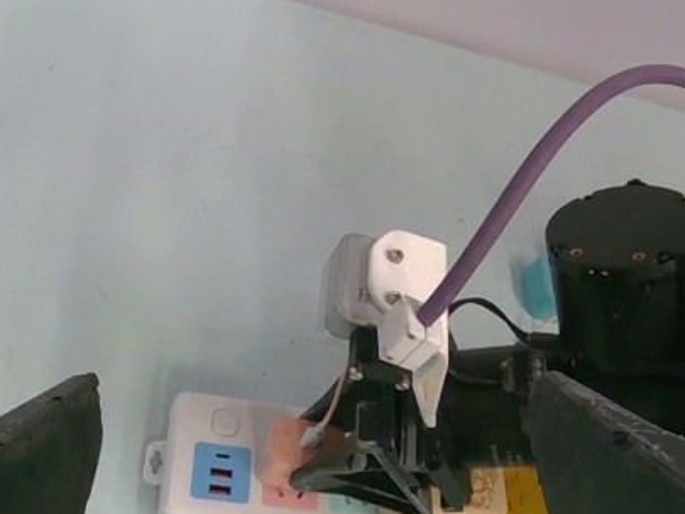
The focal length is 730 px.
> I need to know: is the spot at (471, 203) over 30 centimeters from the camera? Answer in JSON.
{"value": true}
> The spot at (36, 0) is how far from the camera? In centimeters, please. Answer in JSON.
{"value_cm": 62.8}
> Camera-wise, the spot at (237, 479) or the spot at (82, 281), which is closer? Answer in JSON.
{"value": "spot at (237, 479)"}
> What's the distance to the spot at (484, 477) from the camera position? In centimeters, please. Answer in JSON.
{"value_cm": 40.6}
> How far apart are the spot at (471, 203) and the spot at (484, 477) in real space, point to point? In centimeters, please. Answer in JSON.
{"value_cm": 31.7}
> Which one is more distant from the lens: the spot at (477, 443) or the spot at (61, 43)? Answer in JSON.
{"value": "spot at (61, 43)"}
